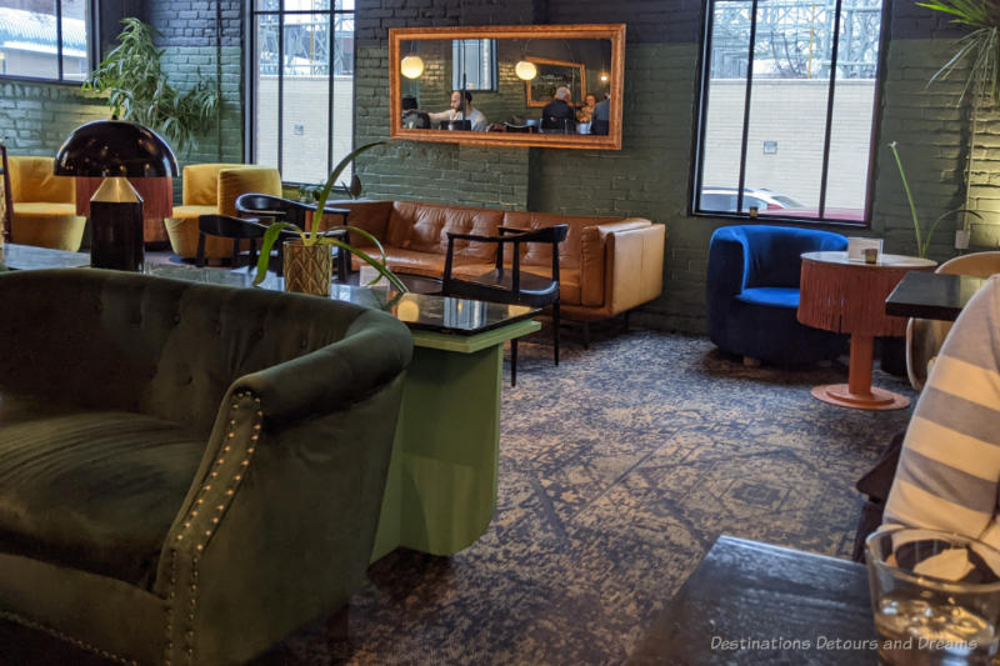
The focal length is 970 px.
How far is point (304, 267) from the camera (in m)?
2.729
